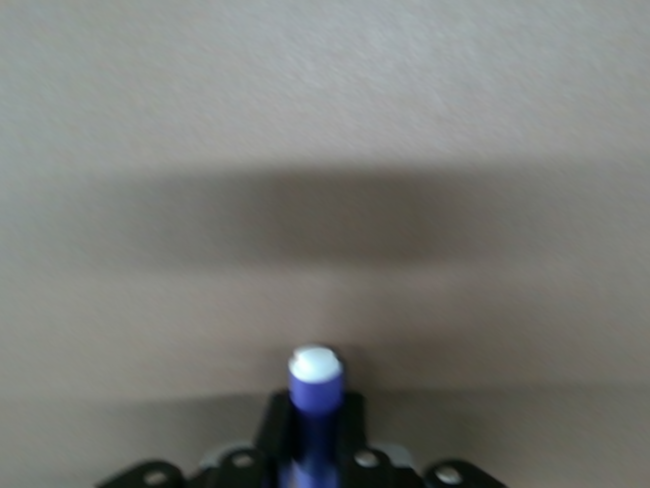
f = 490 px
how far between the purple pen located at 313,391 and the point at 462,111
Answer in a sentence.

The distance of the purple pen located at 313,391 from the point at 462,111 is about 9.0 cm.

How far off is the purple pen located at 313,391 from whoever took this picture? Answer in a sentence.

The depth of the purple pen located at 313,391 is 14.3 cm.

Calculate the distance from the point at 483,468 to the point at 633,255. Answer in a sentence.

A straight line from the point at 483,468 to the point at 633,255 would be 8.2 cm long.

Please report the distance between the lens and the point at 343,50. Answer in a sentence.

The point at 343,50 appears at a camera distance of 13.3 cm.

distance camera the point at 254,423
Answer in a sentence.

The estimated depth of the point at 254,423 from the camera is 16.1 cm.

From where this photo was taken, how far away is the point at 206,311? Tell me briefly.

The depth of the point at 206,311 is 15.4 cm.

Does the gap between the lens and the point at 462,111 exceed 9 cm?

Yep

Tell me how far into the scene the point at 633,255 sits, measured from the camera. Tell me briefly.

The point at 633,255 sits 13.7 cm from the camera.

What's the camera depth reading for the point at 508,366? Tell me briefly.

The point at 508,366 sits 14.8 cm from the camera.

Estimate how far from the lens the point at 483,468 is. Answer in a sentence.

The point at 483,468 appears at a camera distance of 15.6 cm.

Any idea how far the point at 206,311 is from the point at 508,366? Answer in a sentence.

Going straight from the point at 206,311 to the point at 508,366 covers 9.5 cm.

